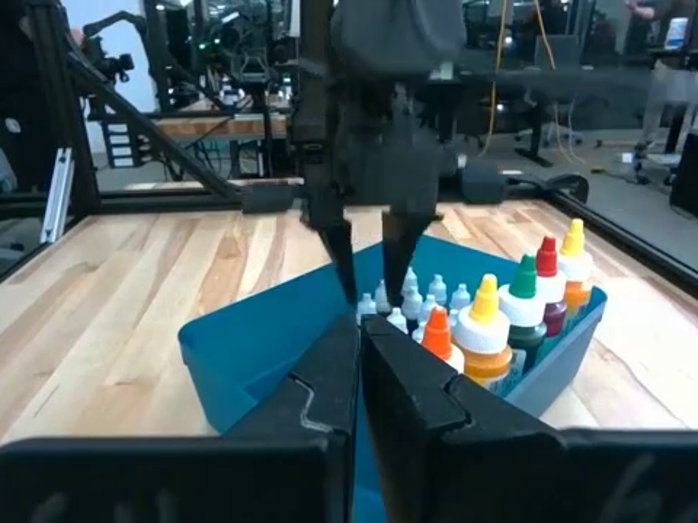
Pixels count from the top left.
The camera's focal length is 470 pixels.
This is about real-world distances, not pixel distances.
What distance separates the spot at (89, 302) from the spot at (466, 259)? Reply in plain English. Straight-line distance, the spot at (89, 302) to the spot at (466, 259): 381 mm.
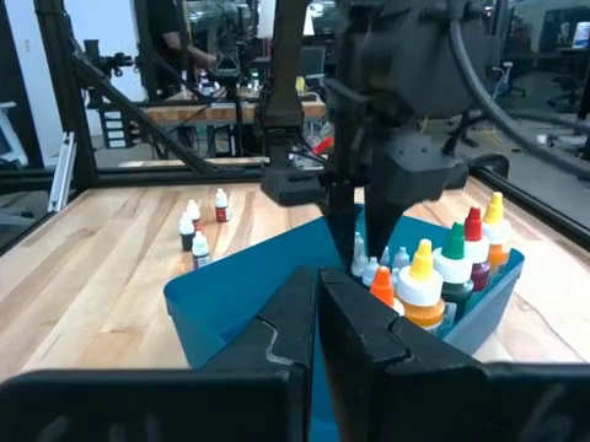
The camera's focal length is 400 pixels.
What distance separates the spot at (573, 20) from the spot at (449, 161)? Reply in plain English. Straight-line distance, the spot at (573, 20) to the spot at (449, 161): 4387 mm.
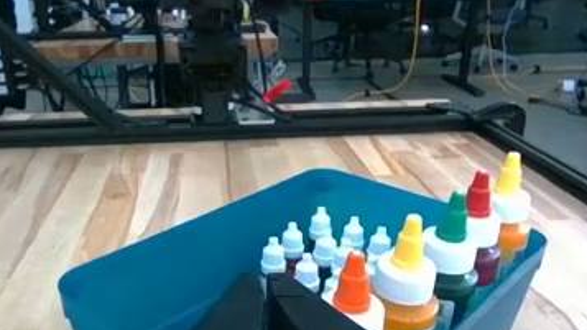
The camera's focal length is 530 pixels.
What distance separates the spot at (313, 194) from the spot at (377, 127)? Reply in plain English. Straight-line distance, the spot at (313, 194) to the spot at (377, 127): 382 mm.
